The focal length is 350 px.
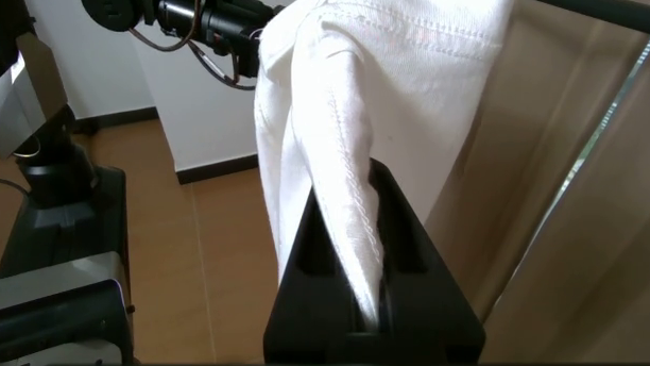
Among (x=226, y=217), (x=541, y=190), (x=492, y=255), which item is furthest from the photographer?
(x=226, y=217)

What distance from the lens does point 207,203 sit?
181.8 centimetres

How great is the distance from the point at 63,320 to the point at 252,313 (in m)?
1.03

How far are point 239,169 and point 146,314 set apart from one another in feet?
3.05

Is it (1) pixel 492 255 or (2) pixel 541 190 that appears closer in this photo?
(2) pixel 541 190

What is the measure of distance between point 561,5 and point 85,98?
239.2cm

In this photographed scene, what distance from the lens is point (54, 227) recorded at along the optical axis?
0.45 m

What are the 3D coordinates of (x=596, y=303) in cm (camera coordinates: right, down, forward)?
(52.9, 23.5, 65.1)

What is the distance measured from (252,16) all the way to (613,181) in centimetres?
61.5

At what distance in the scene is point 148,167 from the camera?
6.718ft

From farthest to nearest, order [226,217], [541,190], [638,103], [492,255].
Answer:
[226,217] → [492,255] → [541,190] → [638,103]

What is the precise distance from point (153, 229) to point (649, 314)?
177.2cm

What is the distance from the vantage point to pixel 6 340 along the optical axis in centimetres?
35.8

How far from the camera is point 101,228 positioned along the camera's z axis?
45.9cm

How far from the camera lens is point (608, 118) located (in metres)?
0.50

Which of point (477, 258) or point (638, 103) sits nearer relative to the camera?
point (638, 103)

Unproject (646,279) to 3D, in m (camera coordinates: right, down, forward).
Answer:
(0.514, 0.154, 0.533)

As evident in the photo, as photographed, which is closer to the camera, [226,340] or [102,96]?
[226,340]

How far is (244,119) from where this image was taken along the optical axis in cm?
184.8

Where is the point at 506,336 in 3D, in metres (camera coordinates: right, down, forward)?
(0.491, 0.416, 0.911)

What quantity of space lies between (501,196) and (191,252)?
1.31 metres

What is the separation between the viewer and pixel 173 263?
152.0 centimetres

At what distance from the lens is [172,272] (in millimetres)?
1480
